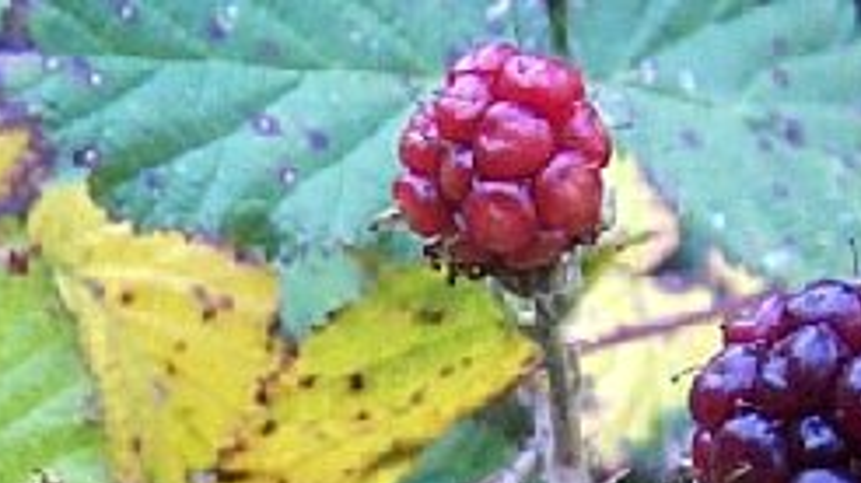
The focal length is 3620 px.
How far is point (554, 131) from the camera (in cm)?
22.6
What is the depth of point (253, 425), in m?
0.274
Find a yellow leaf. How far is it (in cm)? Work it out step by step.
Pixel: (159, 341)
Opposite edges: (82, 187), (208, 463)
Span in the image = √((208 − 82)² + (463 − 187)²) = 303 px
Real span ≈ 2.4 cm
Distance from the camera = focal length × real span ÷ span in the image = 3620 × 2.4 ÷ 303 = 28.7 cm
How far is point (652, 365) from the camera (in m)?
0.291
